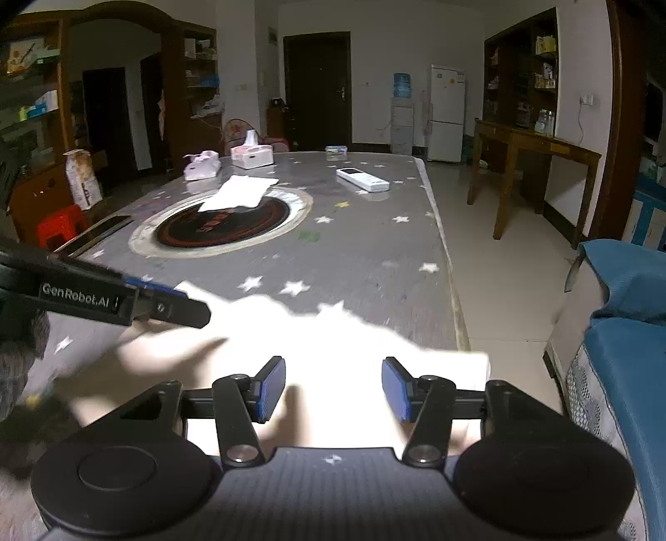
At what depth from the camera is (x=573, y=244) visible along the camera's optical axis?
1.840 metres

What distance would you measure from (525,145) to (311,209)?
180.8 centimetres

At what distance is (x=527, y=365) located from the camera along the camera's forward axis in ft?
3.387

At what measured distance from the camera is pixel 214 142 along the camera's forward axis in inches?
143.65

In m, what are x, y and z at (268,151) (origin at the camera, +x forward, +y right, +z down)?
(0.782, -0.179, -0.377)

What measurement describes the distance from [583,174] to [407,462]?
8.616ft

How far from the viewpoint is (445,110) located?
3.606m

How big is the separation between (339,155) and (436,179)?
2775mm

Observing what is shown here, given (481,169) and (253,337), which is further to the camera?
(481,169)

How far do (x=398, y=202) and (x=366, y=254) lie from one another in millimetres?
206

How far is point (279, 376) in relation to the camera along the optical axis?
11.9 cm

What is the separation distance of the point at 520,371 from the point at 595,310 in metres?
0.418

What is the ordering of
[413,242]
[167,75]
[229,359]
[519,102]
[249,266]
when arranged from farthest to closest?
[519,102]
[167,75]
[413,242]
[249,266]
[229,359]

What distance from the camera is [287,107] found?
4037 mm

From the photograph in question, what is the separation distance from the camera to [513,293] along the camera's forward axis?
4.699 ft

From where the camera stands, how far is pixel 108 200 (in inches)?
75.05

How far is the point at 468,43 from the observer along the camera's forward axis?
10.545ft

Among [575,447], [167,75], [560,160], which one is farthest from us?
[167,75]

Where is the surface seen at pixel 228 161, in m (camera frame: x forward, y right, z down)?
(0.899, -0.339, -0.410)

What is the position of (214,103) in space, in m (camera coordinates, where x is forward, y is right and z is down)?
(3.447, -1.626, -2.526)

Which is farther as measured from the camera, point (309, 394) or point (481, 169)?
point (481, 169)

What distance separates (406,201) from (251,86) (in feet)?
13.463

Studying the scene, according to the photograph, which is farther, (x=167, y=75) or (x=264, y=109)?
(x=264, y=109)
